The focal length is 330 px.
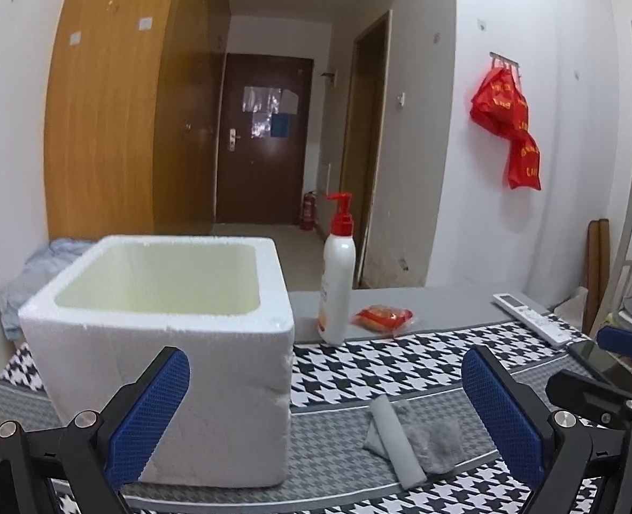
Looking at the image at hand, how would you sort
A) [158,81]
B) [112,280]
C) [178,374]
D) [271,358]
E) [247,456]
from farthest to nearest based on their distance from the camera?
[158,81]
[112,280]
[247,456]
[271,358]
[178,374]

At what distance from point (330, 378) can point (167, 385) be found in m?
0.307

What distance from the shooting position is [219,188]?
372.6 centimetres

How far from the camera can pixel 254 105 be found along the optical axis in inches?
137.25

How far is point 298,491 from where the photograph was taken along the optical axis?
0.223m

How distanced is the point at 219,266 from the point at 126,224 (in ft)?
4.063

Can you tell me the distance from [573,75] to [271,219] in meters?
3.462

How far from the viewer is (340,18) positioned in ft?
9.762

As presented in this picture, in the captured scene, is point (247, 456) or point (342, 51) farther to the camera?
point (342, 51)

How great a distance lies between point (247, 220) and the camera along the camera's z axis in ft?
12.873

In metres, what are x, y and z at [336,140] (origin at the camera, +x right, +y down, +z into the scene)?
(0.194, -1.144, 3.100)

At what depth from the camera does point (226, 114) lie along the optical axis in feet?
11.338

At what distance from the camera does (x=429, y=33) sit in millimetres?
1364

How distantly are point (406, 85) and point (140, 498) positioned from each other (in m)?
2.024

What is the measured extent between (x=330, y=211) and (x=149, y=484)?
10.343 feet

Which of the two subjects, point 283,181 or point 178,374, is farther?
point 283,181

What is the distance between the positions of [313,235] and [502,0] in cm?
296.5

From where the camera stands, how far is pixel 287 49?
3320mm

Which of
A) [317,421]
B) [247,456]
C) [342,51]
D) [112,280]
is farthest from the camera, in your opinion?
[342,51]

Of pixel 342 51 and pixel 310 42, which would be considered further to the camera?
pixel 310 42

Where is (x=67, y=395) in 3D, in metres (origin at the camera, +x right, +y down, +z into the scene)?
(-0.166, 0.092, 0.158)

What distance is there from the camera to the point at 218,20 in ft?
7.554

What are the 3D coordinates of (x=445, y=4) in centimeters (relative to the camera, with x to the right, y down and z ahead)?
(63.4, -125.1, 117.9)
